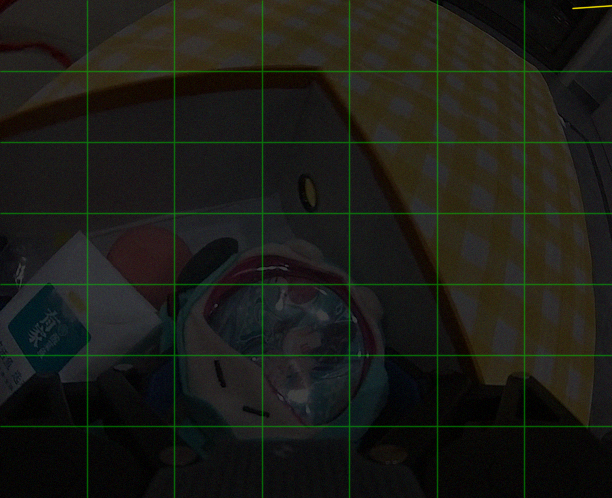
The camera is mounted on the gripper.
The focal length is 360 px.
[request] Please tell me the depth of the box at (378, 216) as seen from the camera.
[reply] about 15.1 centimetres
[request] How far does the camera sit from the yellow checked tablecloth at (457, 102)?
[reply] about 39.4 centimetres
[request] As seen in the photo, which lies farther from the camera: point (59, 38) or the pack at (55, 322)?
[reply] point (59, 38)
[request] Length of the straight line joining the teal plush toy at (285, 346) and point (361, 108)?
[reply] about 27.4 centimetres
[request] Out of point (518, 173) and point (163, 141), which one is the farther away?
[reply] point (518, 173)
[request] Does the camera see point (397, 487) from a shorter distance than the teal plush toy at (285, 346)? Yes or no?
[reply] yes
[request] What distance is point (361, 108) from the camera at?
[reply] about 33.2 centimetres
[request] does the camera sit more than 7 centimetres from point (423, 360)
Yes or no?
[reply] yes
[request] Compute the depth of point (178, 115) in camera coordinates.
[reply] about 15.6 centimetres
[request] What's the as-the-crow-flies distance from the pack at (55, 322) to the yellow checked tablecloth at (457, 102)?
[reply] about 45.6 centimetres
